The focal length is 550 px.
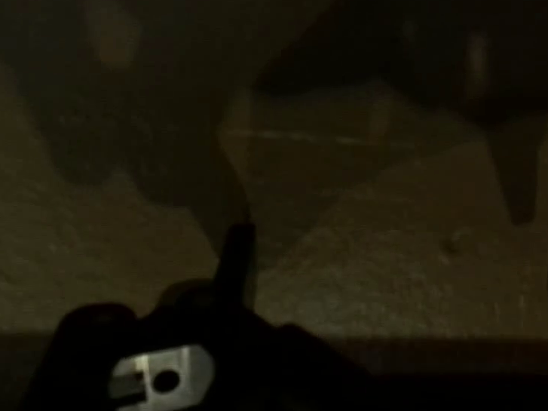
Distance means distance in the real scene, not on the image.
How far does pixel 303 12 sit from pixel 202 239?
6.8 centimetres

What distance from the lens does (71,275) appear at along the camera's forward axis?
15.6 cm

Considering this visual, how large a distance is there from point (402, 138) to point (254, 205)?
1.83 inches

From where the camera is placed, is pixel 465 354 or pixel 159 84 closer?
pixel 159 84

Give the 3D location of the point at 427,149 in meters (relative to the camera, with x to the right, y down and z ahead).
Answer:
(0.044, -0.016, 0.158)

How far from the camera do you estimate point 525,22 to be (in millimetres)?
152

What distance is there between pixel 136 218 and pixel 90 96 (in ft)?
0.113

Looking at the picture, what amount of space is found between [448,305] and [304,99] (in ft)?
0.259

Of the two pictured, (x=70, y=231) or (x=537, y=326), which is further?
(x=537, y=326)

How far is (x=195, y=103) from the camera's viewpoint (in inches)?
5.84

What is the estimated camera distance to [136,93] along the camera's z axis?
146mm

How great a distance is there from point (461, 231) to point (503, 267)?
1.9 cm

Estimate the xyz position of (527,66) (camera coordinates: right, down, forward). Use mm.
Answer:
(73, -40, 155)

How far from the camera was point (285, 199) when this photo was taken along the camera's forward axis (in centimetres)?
15.7

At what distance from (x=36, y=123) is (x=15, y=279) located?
1.71 inches

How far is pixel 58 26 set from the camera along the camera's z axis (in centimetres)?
14.0

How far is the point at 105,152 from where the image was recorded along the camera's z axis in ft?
0.488

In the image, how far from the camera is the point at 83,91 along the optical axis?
144 millimetres

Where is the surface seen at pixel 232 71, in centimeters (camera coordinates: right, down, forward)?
(-1.1, -3.6, 14.7)

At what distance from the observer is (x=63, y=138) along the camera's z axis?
0.147m

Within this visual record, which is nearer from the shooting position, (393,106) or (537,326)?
(393,106)
